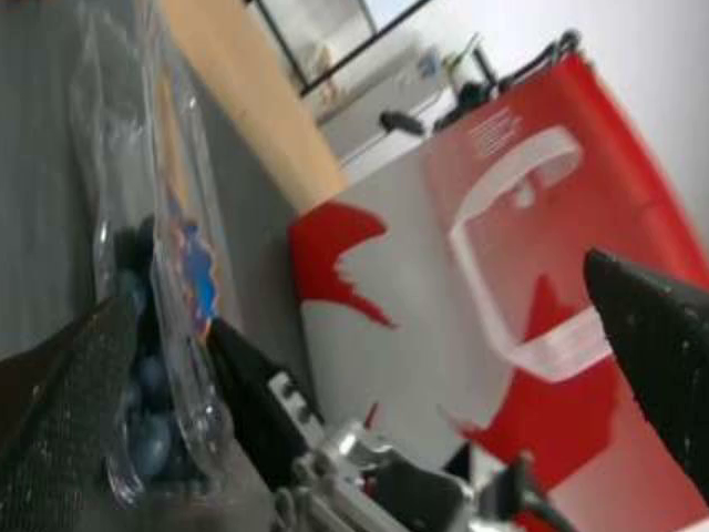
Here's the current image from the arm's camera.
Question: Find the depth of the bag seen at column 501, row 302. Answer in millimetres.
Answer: 395

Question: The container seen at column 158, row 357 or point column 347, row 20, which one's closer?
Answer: container seen at column 158, row 357

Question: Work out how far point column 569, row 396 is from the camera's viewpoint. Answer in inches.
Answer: 14.8

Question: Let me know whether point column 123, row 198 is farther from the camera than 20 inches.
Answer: No.

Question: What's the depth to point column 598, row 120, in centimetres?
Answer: 41.8

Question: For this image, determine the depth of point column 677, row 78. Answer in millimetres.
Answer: 3289

